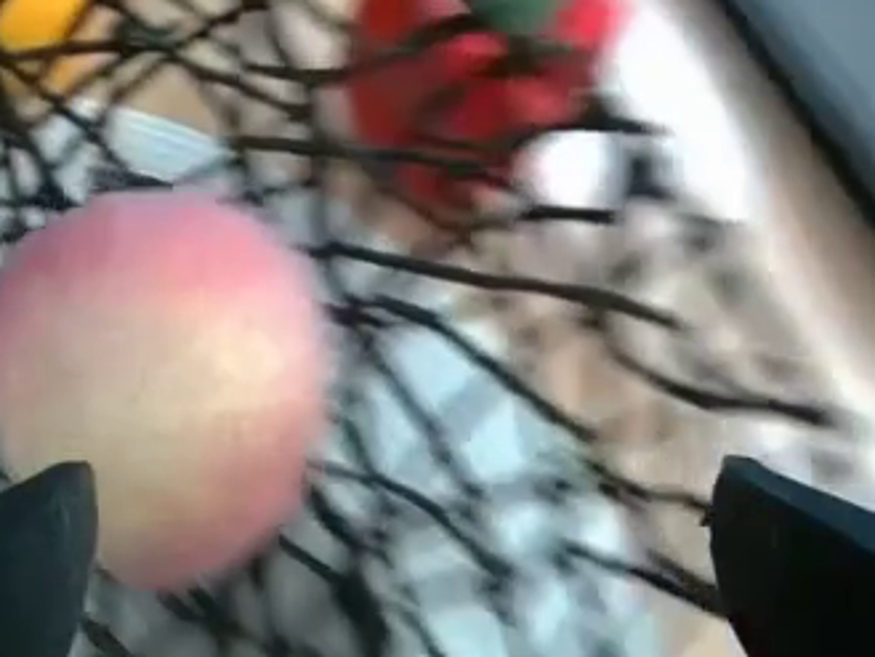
Does the peach at x=150, y=349 measure less than 10 cm from side to side?
[A] No [B] Yes
-> B
Quick one: depth of the peach at x=150, y=349?
[A] 8.2 cm [B] 15.0 cm [C] 27.2 cm [D] 4.5 cm
-> B
